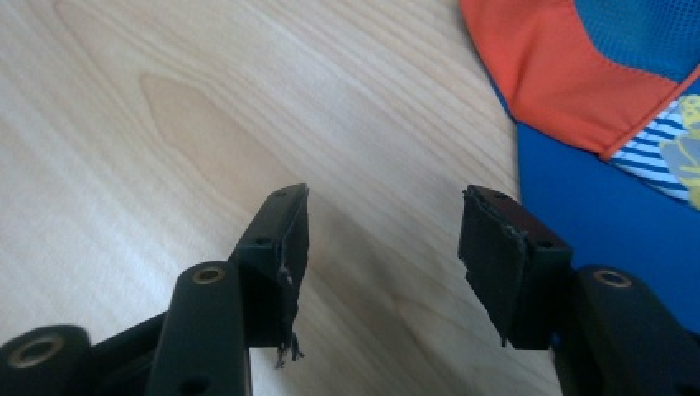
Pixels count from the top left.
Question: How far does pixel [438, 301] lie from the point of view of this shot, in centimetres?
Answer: I'd say 11.5 cm.

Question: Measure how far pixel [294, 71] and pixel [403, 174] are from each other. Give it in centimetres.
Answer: Around 6.1 cm, point to point.

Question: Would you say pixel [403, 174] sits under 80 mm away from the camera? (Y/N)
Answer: N

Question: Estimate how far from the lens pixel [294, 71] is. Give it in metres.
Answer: I'd say 0.144 m.

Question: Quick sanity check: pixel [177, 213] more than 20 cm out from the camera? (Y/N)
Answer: N

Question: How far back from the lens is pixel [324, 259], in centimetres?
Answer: 11.9 cm, roughly.

